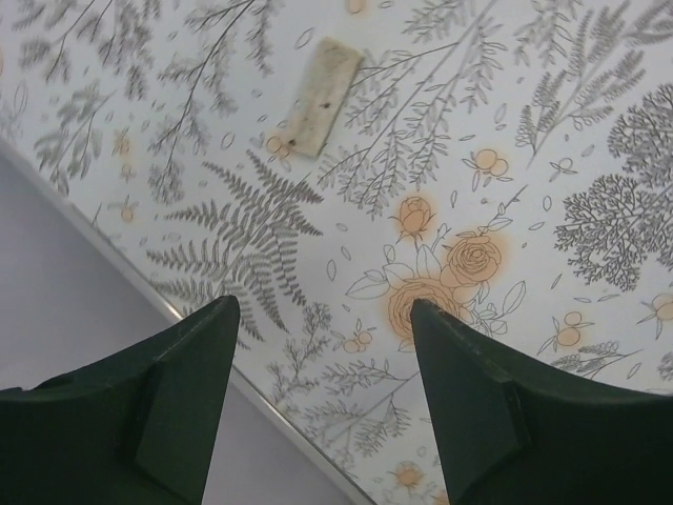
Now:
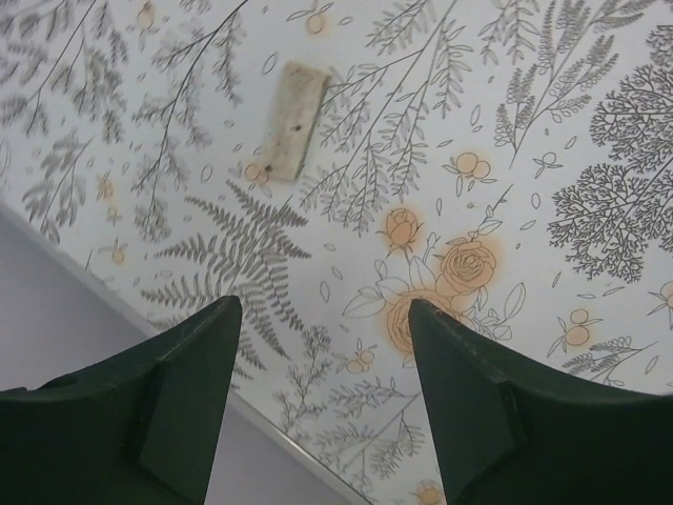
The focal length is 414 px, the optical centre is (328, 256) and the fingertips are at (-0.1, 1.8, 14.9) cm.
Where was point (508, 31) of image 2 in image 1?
[543, 34]
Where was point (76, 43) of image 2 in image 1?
out of view
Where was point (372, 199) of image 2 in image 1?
[390, 184]
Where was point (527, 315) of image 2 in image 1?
[524, 312]
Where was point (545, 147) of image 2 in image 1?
[563, 152]
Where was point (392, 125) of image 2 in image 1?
[419, 114]
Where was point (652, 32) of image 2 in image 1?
out of view
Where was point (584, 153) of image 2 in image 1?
[599, 162]
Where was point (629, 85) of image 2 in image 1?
[651, 102]
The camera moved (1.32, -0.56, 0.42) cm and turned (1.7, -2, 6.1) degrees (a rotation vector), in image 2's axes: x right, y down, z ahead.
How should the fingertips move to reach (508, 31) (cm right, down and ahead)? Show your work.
Match in image 1: (543, 34)
Lens distortion: small
Corrected for the turn = (543, 34) rotated by (-1.7, 2, -6.1) degrees = (534, 24)
Parallax in x = 534 − 508 = 26 px
Pixels from centre = 534 − 328 = 206 px
Depth = (focal length × move right − pixels from centre × move ahead) / parallax = (414 × 1.32 − 206 × 0.42) / 26 = (546.48 − 86.52) / 26 = 459.96 / 26 = 17.7 cm
Right of the camera ≈ 7.8 cm
Down from the camera ≈ -9.8 cm
Offset = (right, down, depth) − fingertips = (7.8, -9.8, 17.7) − (-0.1, 1.8, 14.9) = (7.9, -11.6, 2.8) cm
Between the fingers? no
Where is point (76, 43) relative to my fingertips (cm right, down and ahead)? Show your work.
Match in image 1: out of view, so can't triangulate
Depth ≈ 22.1 cm
Right of the camera ≈ -13.7 cm
Down from the camera ≈ -11.5 cm
Offset = (right, down, depth) − fingertips = (-13.7, -11.5, 22.1) − (-0.1, 1.8, 14.9) = (-13.6, -13.3, 7.2) cm
Between the fingers? no
